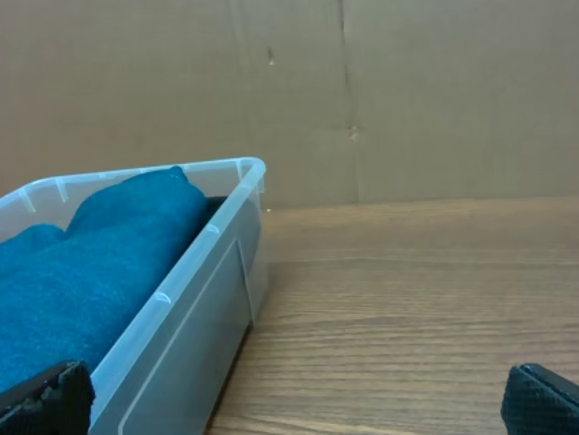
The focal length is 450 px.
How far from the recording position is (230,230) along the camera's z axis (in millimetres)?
354

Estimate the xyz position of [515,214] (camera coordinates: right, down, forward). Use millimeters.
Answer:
(281, -4, 548)

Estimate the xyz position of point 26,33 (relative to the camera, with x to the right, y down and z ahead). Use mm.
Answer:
(-397, -278, 679)

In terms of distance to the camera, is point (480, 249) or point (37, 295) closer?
point (37, 295)

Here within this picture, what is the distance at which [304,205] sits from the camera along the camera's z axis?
0.68 metres

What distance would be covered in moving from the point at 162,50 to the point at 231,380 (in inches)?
18.90

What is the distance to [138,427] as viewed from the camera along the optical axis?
22.5 centimetres

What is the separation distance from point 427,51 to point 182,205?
1.237ft

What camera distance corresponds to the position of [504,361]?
33.7cm

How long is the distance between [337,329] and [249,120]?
0.36 metres

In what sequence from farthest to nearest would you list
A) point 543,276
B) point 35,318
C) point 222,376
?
point 543,276 → point 222,376 → point 35,318

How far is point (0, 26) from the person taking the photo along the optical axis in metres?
0.69

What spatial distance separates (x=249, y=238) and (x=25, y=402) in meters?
0.34

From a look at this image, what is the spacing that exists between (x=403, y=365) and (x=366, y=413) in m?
0.06

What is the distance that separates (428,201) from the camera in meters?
0.62

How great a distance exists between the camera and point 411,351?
1.197 feet

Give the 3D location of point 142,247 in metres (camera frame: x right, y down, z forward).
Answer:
(-0.105, 0.021, 0.320)

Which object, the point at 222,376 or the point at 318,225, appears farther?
the point at 318,225

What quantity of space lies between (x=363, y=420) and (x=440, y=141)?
405 mm

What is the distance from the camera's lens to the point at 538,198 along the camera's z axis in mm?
572

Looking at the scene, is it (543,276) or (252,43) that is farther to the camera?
(252,43)

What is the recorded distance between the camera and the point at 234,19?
0.60m

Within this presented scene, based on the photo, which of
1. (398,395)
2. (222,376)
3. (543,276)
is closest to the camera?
(398,395)
